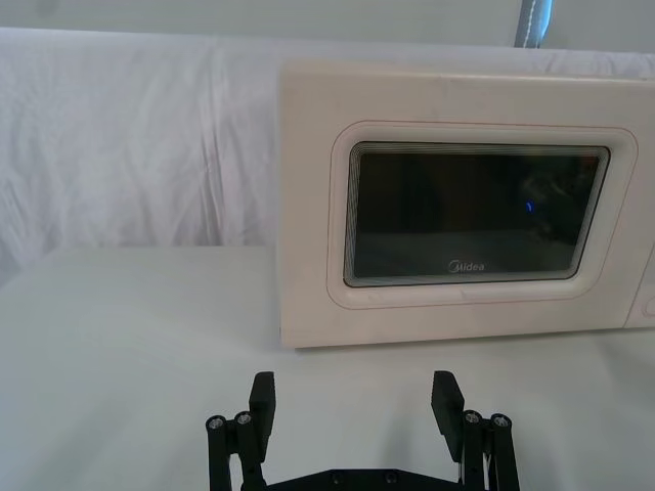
Determine whether pixel (27, 59) is positioned farther from the camera than pixel (507, 163). Return a boolean. True
Determine whether pixel (174, 306) is positioned farther from the camera than the door at (476, 219). Return a boolean. True
Determine whether pixel (210, 310) is positioned farther from the camera than pixel (286, 352). Return a boolean. True
How far does the camera sit from pixel (45, 336)? Round it. Tell me briefly. 40 centimeters, roughly.
Judge whether pixel (639, 312) lies more than 100 centimeters away from the camera. Return a boolean. False
Not the pixel distance, the real one: how far is the door at (476, 219) from pixel (210, 310)? Round it. Tell me briefly. I'd say 29 centimeters.
